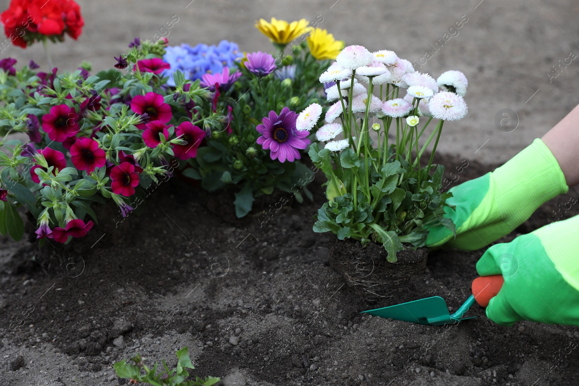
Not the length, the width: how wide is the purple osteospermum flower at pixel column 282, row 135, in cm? Probably around 7.1 cm.
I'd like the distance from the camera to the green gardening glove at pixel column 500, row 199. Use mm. 835 mm, roughly.
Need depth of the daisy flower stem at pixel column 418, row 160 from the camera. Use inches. It's about 30.5 in away.
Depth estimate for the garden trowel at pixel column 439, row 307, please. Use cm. Maybe 75.0 cm.
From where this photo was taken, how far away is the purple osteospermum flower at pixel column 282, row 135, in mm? Looks like 848 mm.
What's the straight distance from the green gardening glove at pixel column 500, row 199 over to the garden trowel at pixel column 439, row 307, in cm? About 17.9 cm, straight-line.
